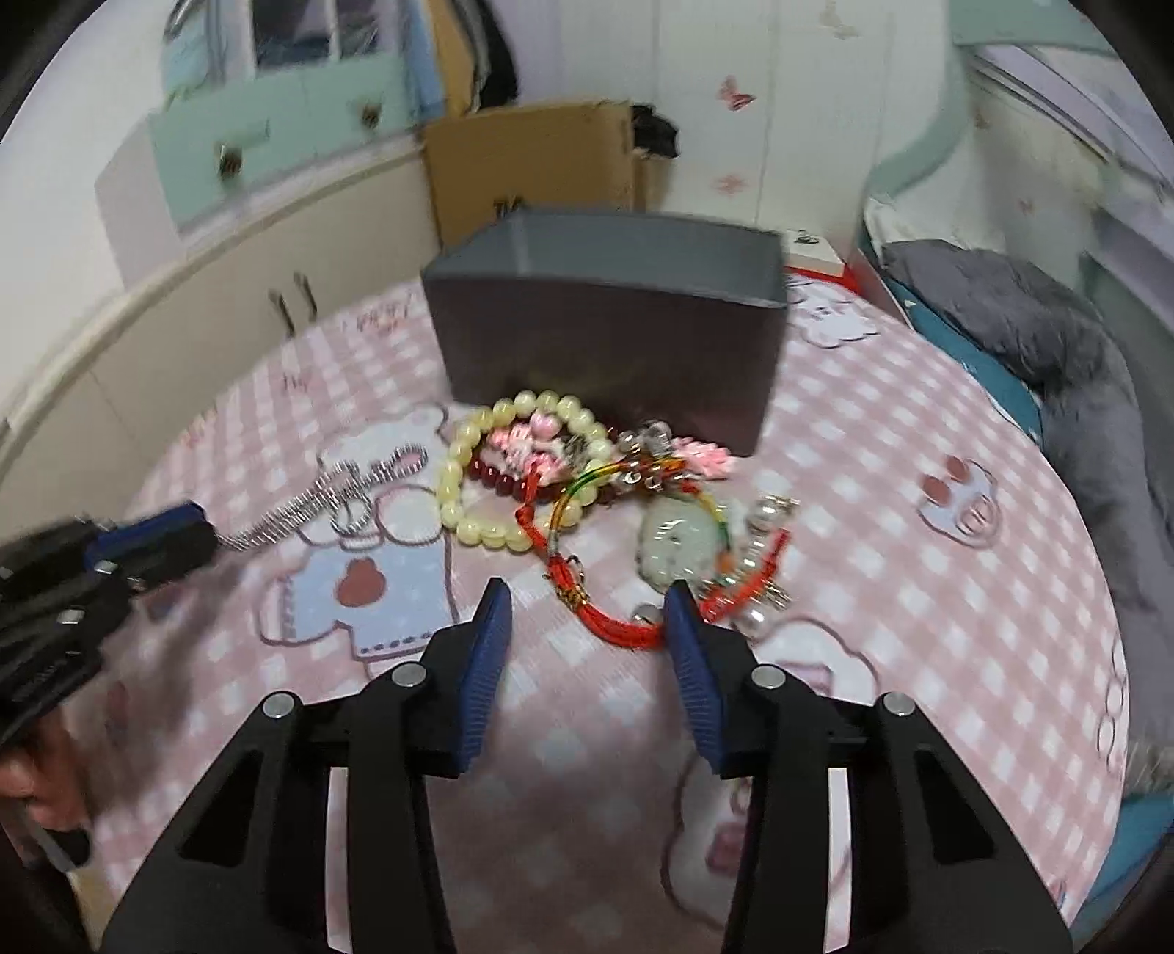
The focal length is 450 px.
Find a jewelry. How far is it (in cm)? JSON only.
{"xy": [560, 439], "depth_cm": 17.6}
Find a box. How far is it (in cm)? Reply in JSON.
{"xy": [642, 316], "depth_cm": 14.6}
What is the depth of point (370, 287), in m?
0.848
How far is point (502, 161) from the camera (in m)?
0.822
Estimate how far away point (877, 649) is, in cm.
11.8
